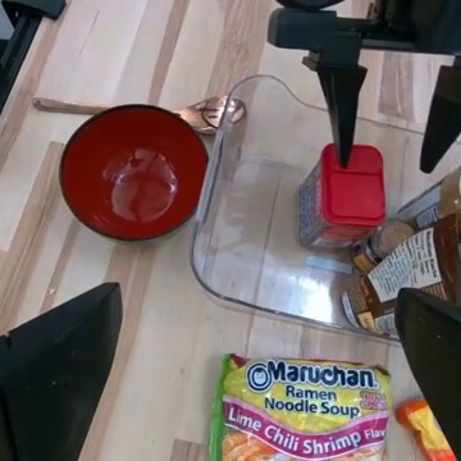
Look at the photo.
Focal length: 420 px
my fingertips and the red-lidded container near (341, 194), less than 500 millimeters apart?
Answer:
Yep
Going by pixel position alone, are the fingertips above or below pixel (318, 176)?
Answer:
Below
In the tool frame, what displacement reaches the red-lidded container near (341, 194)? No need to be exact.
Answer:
77 millimeters right; 27 millimeters down; 204 millimeters forward
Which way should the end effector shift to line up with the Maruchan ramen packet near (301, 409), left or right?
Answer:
Right
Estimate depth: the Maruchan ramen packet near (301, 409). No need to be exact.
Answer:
About 308 millimeters
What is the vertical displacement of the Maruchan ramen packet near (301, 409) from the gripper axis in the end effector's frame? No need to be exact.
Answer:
176 millimeters down
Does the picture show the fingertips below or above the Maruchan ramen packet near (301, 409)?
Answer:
Above
